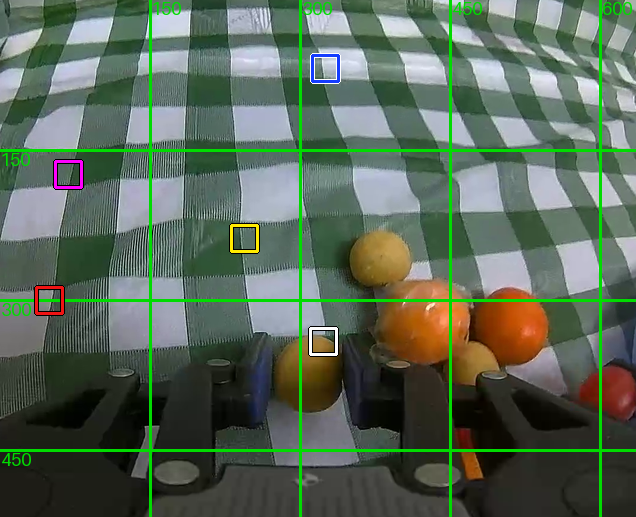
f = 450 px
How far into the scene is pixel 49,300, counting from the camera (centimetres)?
16.4 centimeters
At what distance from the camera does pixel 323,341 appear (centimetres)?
15.1 centimeters
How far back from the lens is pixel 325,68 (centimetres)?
27.9 centimeters
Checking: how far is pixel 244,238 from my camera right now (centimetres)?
20.2 centimeters
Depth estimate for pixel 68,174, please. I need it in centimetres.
19.9 centimeters
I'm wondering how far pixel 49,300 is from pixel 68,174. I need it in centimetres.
7.1 centimeters
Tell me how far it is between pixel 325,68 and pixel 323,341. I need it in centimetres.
20.2 centimeters
